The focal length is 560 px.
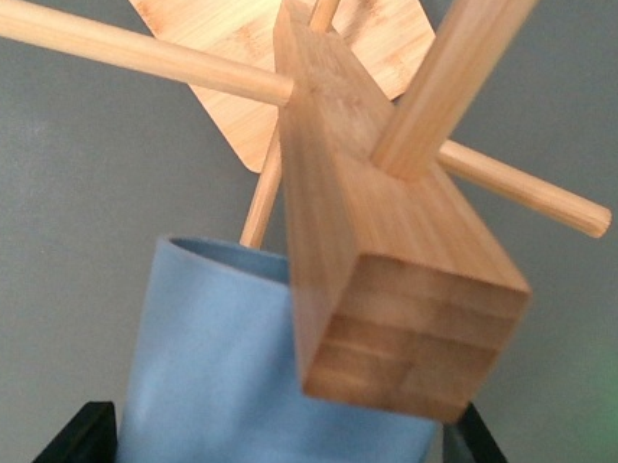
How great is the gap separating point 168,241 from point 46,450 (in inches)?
2.13

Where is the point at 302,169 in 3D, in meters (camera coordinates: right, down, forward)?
(-0.001, -0.013, 0.115)

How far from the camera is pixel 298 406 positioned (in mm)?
106

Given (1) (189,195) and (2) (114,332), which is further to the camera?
(2) (114,332)

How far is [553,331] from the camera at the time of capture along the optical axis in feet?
1.67

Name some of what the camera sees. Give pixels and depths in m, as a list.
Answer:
- cup (267, 424): 0.107 m

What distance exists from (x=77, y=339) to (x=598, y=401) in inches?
19.53

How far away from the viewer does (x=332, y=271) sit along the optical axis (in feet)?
0.25

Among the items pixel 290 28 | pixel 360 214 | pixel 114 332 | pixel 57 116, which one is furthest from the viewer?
pixel 114 332

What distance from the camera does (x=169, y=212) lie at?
42.7 cm

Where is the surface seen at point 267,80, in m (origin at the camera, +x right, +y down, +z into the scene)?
(-0.012, -0.044, 0.162)

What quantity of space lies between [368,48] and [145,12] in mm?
146

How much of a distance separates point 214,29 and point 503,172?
9.62 inches

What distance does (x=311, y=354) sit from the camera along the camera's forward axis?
2.98 inches

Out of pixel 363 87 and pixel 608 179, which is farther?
pixel 608 179

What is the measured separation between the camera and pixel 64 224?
425 millimetres

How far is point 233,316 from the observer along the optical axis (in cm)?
10.6

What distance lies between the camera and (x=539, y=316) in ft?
1.63
